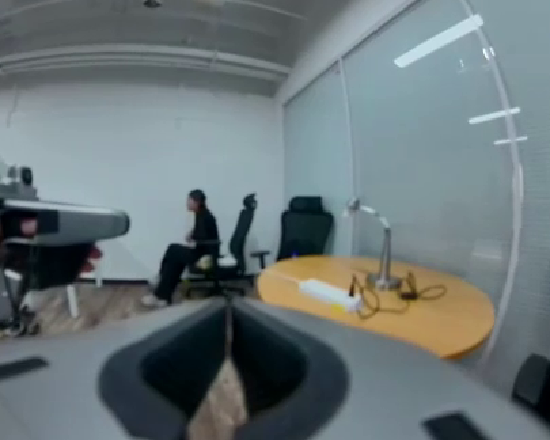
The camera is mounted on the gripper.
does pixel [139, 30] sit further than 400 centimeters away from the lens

No

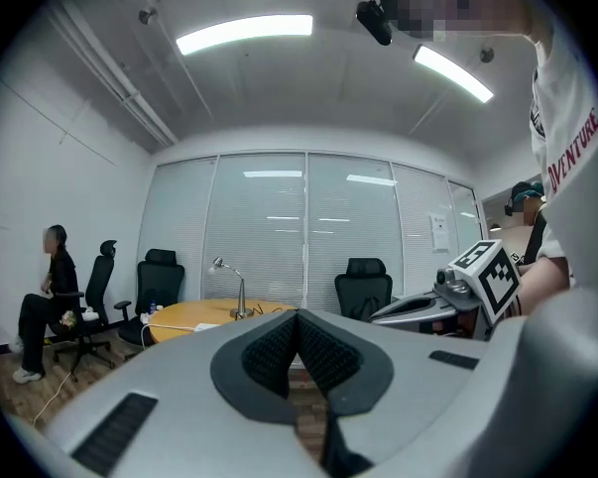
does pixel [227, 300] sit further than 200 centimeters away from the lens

No

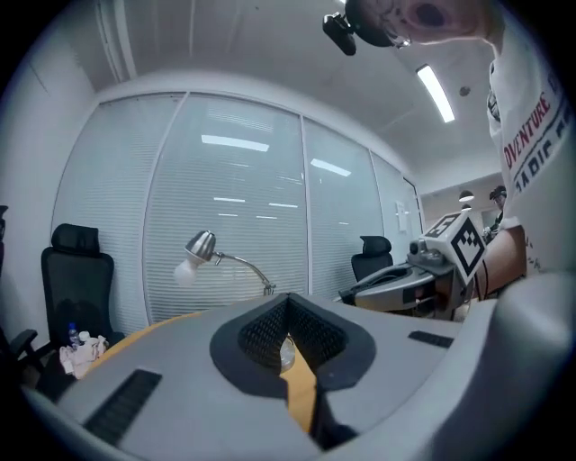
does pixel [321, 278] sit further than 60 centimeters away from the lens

Yes

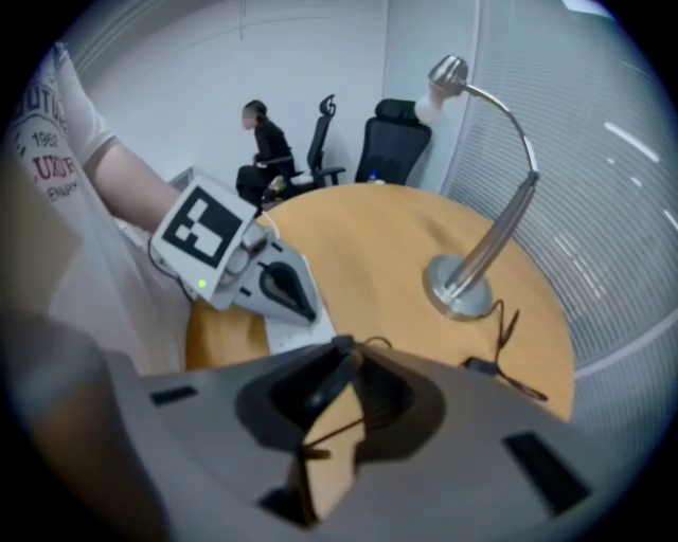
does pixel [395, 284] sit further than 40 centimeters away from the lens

No

